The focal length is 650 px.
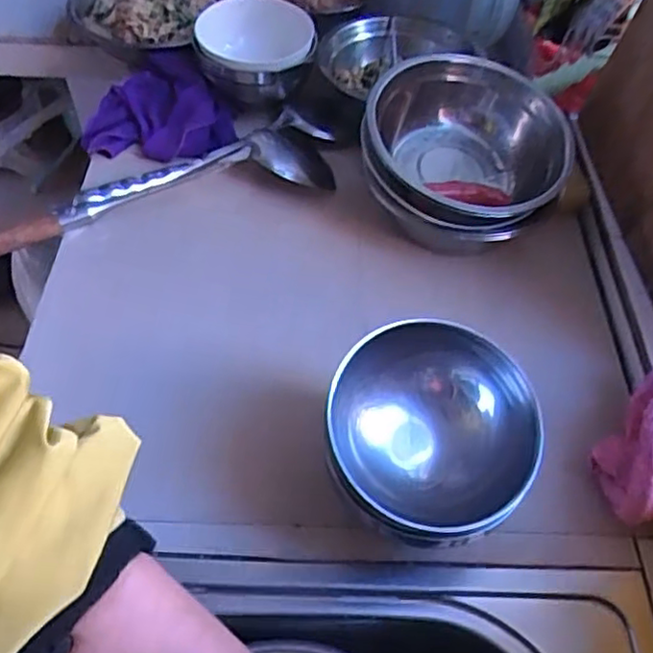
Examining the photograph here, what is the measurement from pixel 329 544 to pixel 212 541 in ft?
0.273

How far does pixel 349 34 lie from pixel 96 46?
31.6 centimetres

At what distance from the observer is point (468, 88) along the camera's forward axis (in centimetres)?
64.6

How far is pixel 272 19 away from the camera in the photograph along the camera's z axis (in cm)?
79.9

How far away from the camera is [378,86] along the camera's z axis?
0.636 m

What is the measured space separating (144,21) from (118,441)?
65.7 cm

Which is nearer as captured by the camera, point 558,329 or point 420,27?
point 558,329

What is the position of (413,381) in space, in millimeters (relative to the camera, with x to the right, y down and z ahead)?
(59, 38, 447)

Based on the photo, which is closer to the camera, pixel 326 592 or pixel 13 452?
pixel 13 452

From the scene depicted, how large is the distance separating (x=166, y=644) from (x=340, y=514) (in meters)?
0.200

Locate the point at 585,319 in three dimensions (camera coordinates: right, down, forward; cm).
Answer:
(24.7, -0.7, 62.4)

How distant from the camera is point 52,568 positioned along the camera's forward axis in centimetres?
26.6

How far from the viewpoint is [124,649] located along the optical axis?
0.912 ft

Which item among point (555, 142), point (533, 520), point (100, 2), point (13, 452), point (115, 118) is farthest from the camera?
point (100, 2)

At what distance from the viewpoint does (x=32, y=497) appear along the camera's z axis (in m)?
0.268

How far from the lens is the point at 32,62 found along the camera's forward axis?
891 mm

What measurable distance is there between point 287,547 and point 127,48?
2.058ft

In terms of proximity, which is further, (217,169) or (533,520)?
(217,169)

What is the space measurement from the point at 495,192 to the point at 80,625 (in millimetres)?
496

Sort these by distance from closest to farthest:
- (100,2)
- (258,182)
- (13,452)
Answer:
(13,452), (258,182), (100,2)

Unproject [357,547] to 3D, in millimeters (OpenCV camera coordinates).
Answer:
(22, 157, 463)

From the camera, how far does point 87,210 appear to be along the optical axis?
646 mm

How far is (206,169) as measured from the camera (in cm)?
69.2
